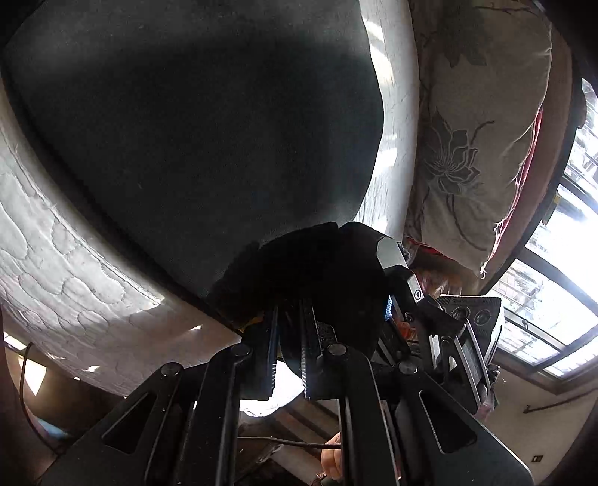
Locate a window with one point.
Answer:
[561, 292]

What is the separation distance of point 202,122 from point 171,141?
0.041 ft

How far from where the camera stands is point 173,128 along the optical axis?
0.200ft

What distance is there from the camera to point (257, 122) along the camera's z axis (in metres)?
0.081

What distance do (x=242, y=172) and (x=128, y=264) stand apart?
0.211 ft

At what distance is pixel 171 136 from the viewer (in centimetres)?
6.3

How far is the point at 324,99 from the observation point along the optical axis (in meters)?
0.095

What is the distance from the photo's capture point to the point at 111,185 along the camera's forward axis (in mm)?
59

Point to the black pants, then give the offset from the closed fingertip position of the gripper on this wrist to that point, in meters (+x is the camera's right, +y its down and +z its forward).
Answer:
(194, 142), offset (-0.032, -0.070, -0.061)

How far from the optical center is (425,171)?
41.0 centimetres

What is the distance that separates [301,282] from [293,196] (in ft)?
0.158

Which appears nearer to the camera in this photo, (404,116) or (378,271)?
(378,271)

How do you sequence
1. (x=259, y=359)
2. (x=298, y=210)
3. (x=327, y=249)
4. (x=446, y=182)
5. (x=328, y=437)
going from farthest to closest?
(x=328, y=437) > (x=446, y=182) > (x=327, y=249) > (x=298, y=210) > (x=259, y=359)

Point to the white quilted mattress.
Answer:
(45, 239)

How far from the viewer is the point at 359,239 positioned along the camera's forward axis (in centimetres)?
13.8

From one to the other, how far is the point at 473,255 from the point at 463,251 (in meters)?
0.030

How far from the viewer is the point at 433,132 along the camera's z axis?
339mm

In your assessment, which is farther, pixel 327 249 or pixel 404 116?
pixel 404 116

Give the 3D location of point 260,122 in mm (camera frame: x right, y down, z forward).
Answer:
(-11, -49, 82)

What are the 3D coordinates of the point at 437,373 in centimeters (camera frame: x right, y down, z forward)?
(11.3, 9.7, 12.5)

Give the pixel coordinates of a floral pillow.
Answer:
[471,123]
